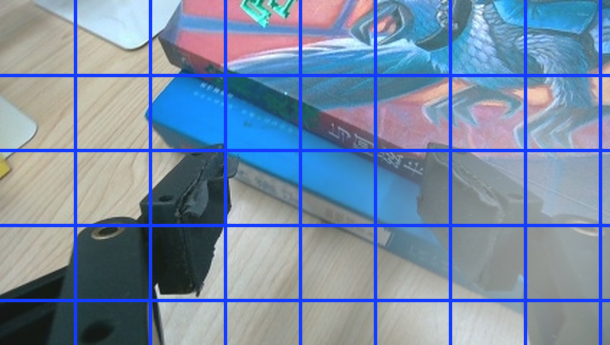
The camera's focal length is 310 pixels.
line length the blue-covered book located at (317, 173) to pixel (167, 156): 9 cm
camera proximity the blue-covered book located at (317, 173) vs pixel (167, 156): the blue-covered book located at (317, 173)
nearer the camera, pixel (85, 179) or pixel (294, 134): pixel (294, 134)
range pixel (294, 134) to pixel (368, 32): 5 cm
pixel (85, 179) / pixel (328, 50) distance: 14 cm
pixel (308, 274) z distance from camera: 13 cm
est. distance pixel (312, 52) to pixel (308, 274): 9 cm
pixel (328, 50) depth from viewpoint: 12 cm
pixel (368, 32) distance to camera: 12 cm
